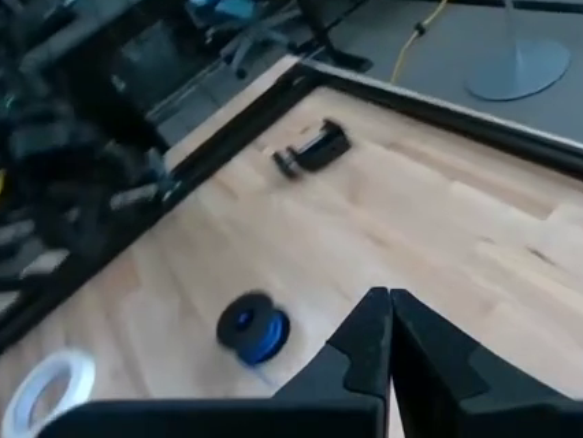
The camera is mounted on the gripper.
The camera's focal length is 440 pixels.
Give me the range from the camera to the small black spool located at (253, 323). Depth: 17in.
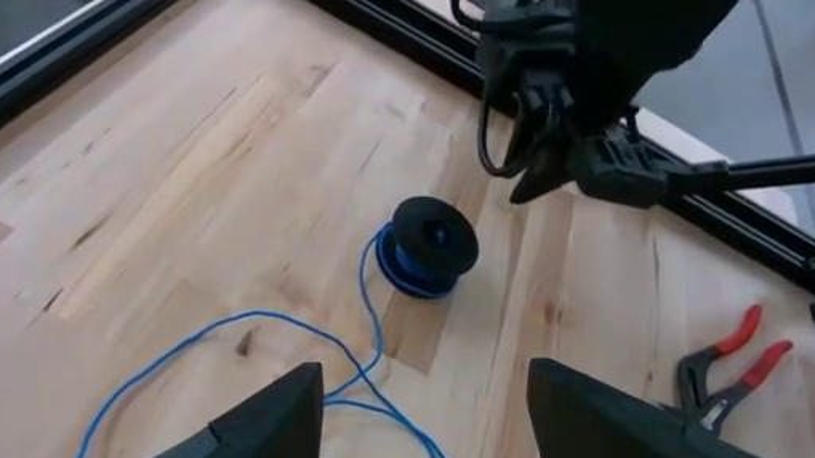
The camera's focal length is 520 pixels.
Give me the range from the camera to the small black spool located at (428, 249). Depth: 14in.
